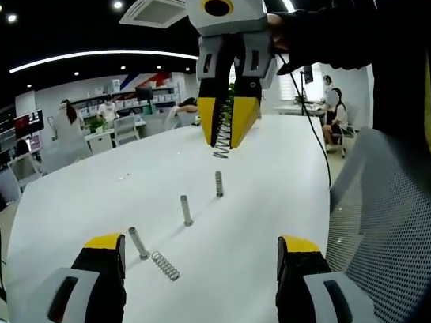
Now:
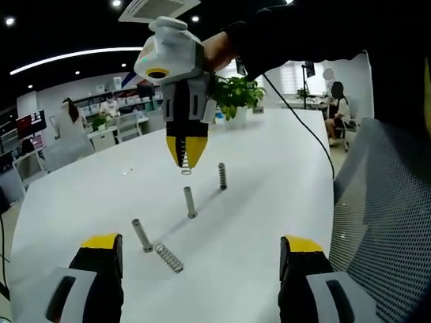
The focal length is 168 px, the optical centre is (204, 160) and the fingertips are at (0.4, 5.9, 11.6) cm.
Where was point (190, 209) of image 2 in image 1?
[186, 217]
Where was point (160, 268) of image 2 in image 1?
[156, 276]
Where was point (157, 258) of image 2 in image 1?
[153, 266]
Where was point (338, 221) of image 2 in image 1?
[335, 226]
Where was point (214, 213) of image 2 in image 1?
[211, 221]
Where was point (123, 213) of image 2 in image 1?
[120, 219]
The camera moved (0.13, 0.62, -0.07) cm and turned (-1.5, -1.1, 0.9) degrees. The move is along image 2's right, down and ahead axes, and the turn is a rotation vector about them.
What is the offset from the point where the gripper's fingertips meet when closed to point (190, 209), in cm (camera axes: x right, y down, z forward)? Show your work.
In image 1: (186, 217)
Lens distortion: small
With the camera's turn undone = (186, 217) rotated by (1.5, 1.1, -0.9) degrees = (190, 212)
Disparity in y = 212 − 209 = 3 px, too small to triangulate
Estimated depth ≈ 28.0 cm
Right of the camera ≈ -2.4 cm
Down from the camera ≈ 8.6 cm
From the fingertips = (right, down, depth) − fingertips = (-2.4, 8.6, 28.0) − (0.4, 5.9, 11.6) = (-2.8, 2.7, 16.4) cm
Between the fingers? no
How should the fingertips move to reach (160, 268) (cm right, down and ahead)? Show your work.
In image 1: (156, 276)
Lens distortion: too large to triangulate
Estimated depth ≈ 18.4 cm
Right of the camera ≈ -5.8 cm
Down from the camera ≈ 14.5 cm
From the fingertips = (right, down, depth) − fingertips = (-5.8, 14.5, 18.4) − (0.4, 5.9, 11.6) = (-6.2, 8.6, 6.8) cm
Between the fingers? no
